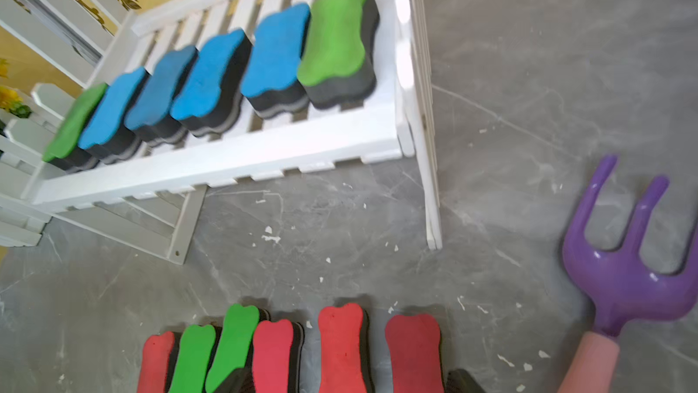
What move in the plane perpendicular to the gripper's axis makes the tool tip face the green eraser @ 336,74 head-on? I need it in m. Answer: left 0.005 m and up 0.082 m
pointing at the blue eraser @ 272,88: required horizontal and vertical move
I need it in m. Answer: left 0.041 m and up 0.074 m
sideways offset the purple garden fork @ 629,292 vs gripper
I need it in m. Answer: right 0.181 m
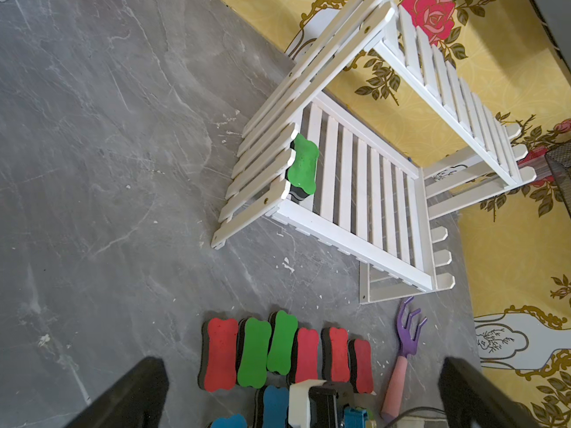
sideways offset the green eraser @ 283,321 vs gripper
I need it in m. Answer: left 0.020 m
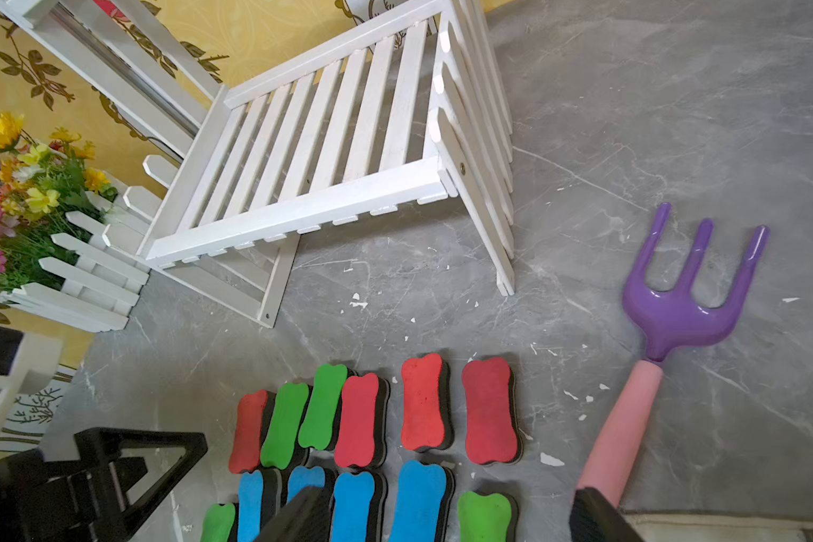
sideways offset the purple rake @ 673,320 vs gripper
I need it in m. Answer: right 0.158 m
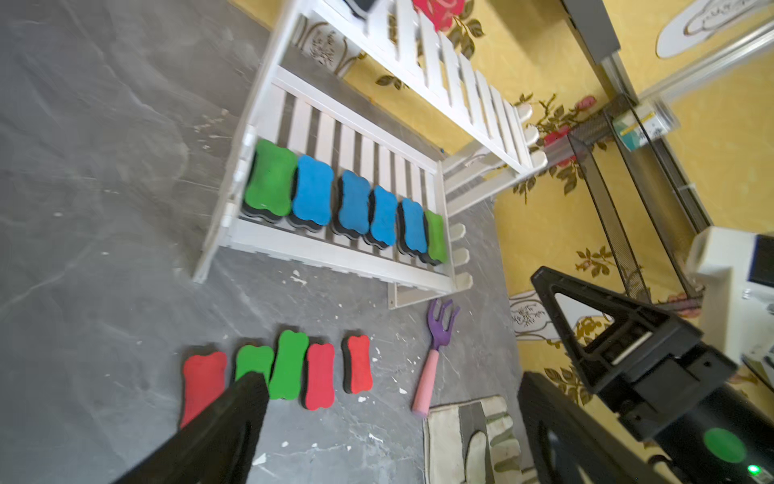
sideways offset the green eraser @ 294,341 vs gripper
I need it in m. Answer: left 0.119 m
